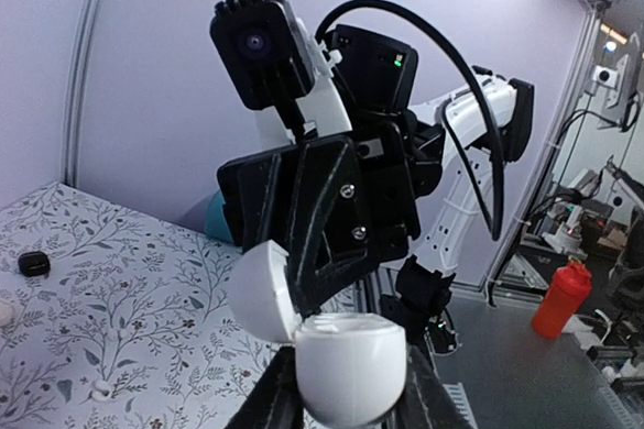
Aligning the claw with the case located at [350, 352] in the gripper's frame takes 0 cm right and 2 cm up.
